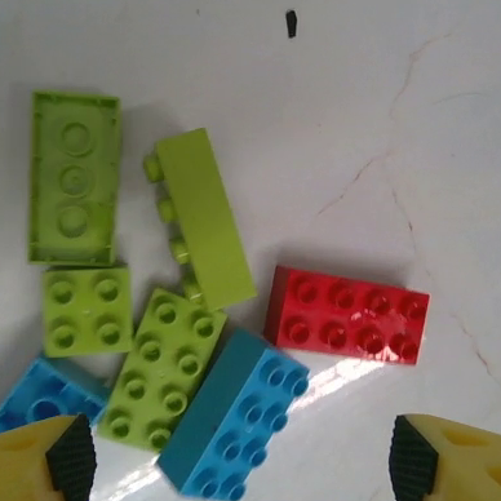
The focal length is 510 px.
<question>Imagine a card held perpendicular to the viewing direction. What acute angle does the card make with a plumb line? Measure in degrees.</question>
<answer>roughly 76 degrees</answer>
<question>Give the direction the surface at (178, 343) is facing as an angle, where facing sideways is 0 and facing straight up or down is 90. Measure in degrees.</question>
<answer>roughly 86 degrees</answer>
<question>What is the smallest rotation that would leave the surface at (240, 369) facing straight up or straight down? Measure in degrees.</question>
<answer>roughly 61 degrees</answer>
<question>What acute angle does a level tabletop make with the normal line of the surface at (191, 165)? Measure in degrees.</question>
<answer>roughly 89 degrees</answer>
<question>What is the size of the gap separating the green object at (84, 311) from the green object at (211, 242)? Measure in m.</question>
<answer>roughly 0.018 m</answer>
